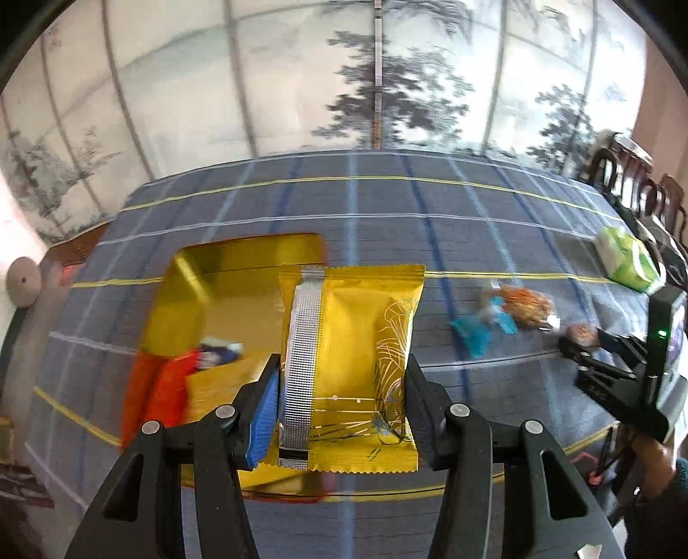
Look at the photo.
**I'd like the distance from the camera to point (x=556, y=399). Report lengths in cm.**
18.2

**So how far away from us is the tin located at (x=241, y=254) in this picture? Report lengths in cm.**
27.2

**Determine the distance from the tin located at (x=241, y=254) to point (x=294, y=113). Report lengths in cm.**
78.7

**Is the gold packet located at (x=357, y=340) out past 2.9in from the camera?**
Yes.

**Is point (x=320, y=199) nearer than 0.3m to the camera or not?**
No.

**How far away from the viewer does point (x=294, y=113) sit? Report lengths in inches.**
30.7

